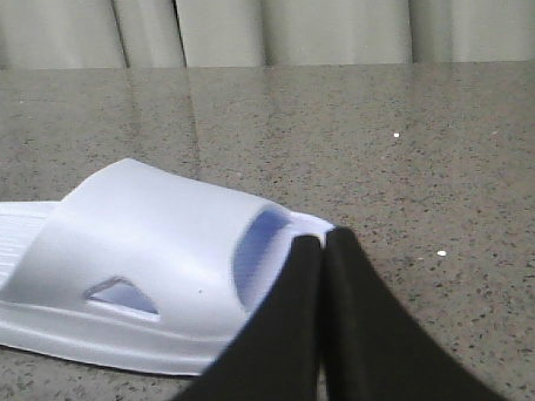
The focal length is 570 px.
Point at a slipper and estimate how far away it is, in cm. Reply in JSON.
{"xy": [136, 273], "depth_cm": 22.8}
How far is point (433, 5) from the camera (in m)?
0.62
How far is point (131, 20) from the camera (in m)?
0.68
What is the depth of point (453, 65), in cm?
61.9
